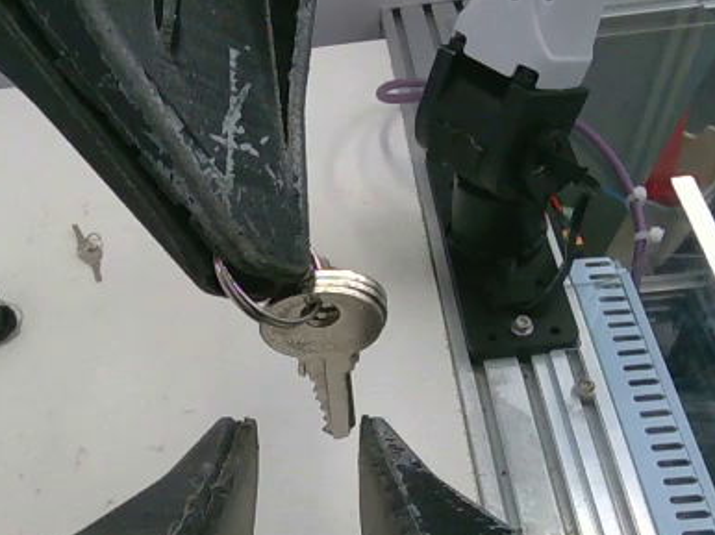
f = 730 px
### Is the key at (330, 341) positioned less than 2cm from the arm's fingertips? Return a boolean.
False

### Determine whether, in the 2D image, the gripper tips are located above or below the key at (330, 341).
Below

